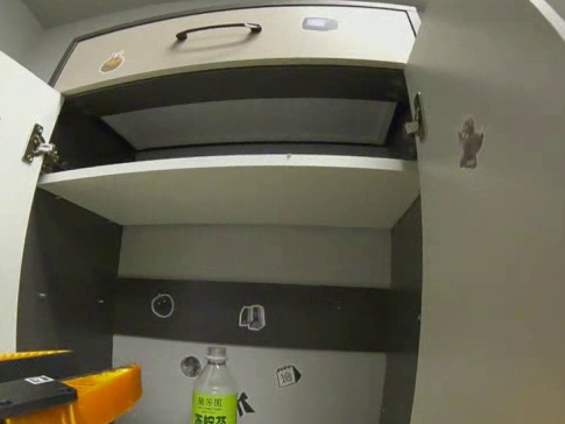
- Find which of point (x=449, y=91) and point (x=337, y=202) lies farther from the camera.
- Probably point (x=337, y=202).
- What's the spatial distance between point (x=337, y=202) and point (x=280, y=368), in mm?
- Just about 310 mm.
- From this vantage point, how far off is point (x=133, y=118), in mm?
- Point (x=133, y=118) sits about 605 mm away.
